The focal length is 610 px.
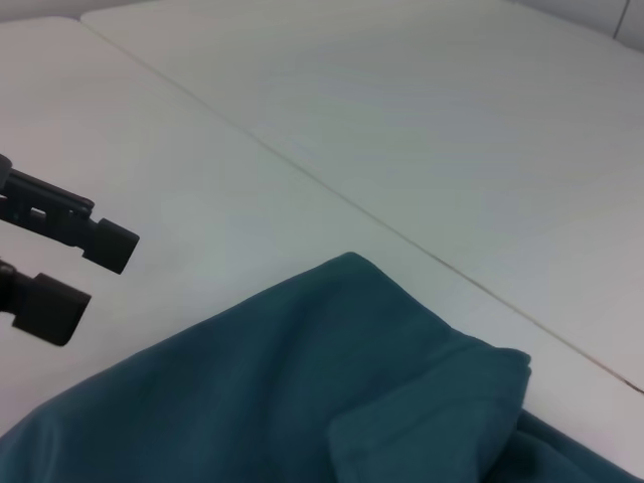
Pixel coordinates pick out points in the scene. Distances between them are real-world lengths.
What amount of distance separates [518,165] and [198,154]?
28.5 cm

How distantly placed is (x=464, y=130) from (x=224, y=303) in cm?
33.5

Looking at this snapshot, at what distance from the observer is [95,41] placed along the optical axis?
2.227 feet

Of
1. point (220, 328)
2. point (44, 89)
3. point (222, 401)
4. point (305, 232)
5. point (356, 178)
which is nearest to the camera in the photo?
point (222, 401)

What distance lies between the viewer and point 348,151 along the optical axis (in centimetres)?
54.3

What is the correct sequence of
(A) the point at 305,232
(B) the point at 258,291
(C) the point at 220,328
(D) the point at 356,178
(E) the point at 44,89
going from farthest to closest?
(E) the point at 44,89 → (D) the point at 356,178 → (A) the point at 305,232 → (B) the point at 258,291 → (C) the point at 220,328

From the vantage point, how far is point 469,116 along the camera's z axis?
24.71 inches

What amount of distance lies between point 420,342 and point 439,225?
0.13 meters

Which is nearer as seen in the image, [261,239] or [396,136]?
[261,239]

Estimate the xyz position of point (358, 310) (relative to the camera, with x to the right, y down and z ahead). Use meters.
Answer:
(0.019, 0.041, 0.374)

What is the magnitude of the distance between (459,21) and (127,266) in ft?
2.16

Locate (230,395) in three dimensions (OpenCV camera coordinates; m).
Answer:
(-0.049, 0.077, 0.309)

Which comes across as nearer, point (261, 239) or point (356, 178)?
point (261, 239)

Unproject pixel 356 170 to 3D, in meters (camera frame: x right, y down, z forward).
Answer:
(0.025, -0.062, 0.519)

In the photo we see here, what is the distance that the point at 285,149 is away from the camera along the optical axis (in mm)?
535

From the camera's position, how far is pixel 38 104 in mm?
553

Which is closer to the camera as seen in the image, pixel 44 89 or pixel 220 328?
pixel 220 328

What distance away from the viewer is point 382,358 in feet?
1.13

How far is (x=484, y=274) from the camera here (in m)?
0.42

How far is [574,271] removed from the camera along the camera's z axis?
43.9cm

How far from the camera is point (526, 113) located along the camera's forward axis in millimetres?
647

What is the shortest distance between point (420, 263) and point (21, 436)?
0.26 m

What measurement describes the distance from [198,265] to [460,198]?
0.22 meters
